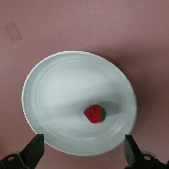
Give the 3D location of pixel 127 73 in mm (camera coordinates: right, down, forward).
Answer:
(72, -18, 226)

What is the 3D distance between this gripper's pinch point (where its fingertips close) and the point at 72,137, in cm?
12.2

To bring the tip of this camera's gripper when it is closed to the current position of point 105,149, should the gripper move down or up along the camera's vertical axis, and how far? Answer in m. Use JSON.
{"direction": "down", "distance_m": 0.058}

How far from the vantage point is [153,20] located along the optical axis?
19.4 cm

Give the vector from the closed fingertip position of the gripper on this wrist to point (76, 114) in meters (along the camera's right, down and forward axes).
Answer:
(-0.015, -0.006, 0.098)

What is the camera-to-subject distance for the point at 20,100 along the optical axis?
27.6 cm

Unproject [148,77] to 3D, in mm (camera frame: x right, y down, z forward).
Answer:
(106, -11, 222)

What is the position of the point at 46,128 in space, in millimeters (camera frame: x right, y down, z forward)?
(-75, 87, 271)

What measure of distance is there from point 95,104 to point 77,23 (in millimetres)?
138

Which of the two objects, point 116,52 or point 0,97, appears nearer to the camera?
point 116,52

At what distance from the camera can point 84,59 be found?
21.8 centimetres

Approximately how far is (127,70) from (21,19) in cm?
19.1

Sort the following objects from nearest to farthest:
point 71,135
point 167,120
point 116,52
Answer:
point 116,52 → point 167,120 → point 71,135

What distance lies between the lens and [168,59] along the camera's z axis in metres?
0.208

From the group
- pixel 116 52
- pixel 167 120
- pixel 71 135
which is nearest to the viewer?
pixel 116 52

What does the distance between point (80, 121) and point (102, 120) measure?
5.4 cm

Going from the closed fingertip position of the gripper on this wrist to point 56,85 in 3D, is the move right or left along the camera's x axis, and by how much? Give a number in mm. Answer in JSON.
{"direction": "left", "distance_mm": 50}

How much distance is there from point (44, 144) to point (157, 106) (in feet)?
0.803

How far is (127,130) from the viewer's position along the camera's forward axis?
0.230 metres

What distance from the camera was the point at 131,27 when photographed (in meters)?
0.203

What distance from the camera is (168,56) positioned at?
20.6cm

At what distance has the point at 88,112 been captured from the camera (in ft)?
0.772

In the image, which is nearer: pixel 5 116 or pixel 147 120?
pixel 147 120

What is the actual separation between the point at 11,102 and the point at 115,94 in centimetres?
20.7

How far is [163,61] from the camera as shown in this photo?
20.9cm

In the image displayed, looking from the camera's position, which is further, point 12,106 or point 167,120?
point 12,106

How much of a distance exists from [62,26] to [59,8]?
0.085 ft
